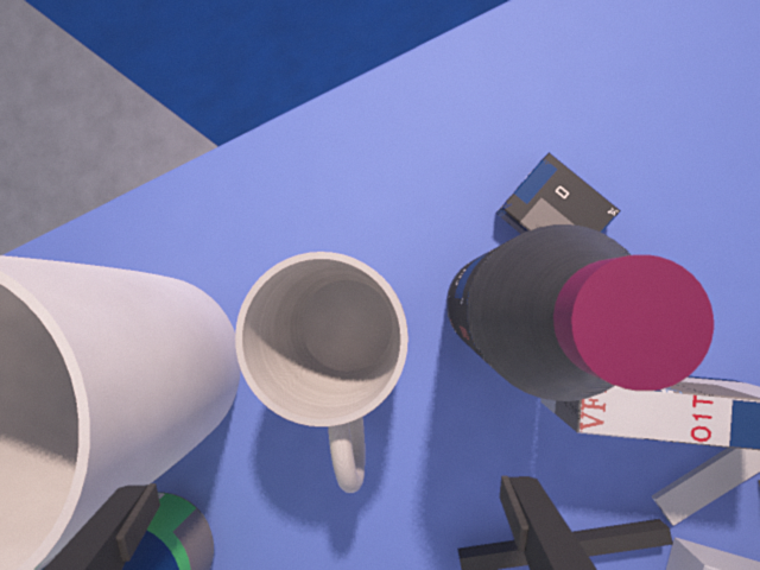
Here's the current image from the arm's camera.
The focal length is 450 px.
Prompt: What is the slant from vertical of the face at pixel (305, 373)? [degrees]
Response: approx. 7°

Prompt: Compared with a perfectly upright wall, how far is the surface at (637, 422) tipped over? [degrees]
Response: approx. 90°

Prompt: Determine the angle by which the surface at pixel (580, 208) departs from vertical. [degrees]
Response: approx. 90°

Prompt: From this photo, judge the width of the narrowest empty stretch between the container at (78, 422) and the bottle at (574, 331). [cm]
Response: approx. 12.6 cm

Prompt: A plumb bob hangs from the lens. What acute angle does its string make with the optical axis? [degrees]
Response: approx. 4°

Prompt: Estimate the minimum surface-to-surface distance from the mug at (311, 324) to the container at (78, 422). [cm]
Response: approx. 2.8 cm

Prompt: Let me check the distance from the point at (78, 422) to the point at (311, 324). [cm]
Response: approx. 15.3 cm

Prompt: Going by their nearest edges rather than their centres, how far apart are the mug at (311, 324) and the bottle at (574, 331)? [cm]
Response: approx. 2.3 cm

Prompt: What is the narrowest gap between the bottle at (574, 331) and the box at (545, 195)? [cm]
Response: approx. 1.1 cm

